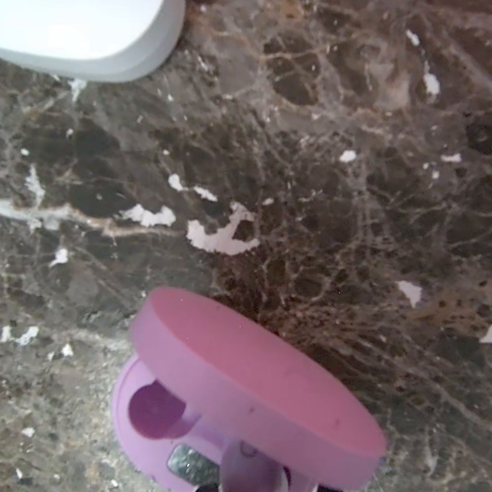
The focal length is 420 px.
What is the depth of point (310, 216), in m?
0.12
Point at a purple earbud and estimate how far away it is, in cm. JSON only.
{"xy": [250, 478], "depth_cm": 10.5}
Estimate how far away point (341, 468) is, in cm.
7.6
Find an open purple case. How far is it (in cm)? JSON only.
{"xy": [253, 391], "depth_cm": 7.3}
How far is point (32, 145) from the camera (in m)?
0.12
